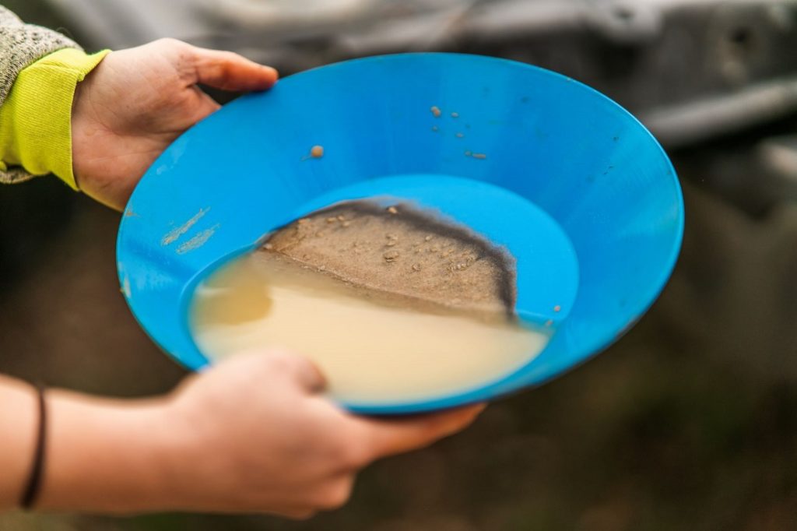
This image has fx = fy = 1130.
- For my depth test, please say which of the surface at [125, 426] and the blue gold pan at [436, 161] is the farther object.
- The blue gold pan at [436, 161]
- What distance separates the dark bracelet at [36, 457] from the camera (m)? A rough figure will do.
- 0.53 m
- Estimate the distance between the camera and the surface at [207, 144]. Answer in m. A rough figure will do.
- 0.74 m
